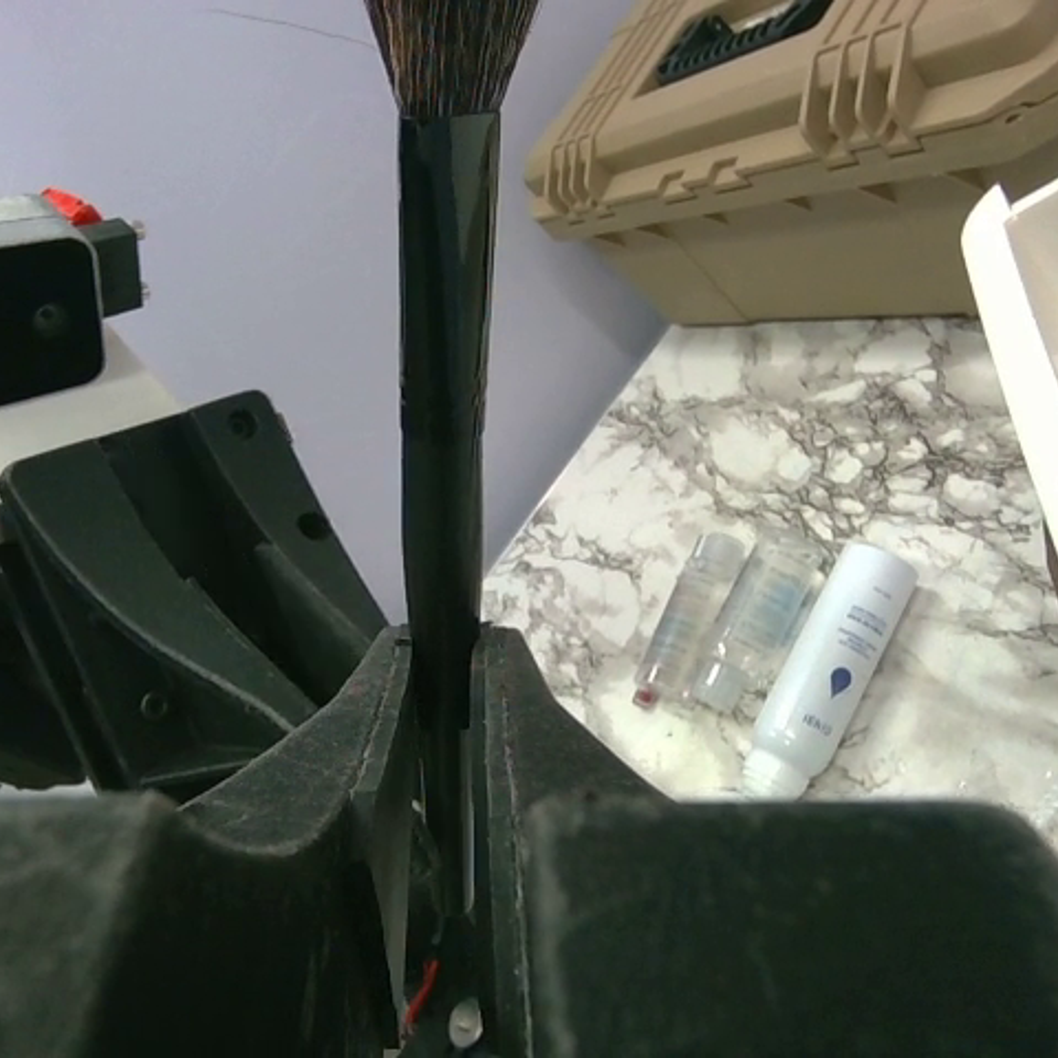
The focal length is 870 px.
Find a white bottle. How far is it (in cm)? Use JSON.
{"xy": [821, 684], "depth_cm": 46.2}
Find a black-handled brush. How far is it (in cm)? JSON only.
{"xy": [448, 49], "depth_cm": 9.1}
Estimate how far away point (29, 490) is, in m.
0.183
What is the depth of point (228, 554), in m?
0.205
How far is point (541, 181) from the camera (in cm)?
69.9
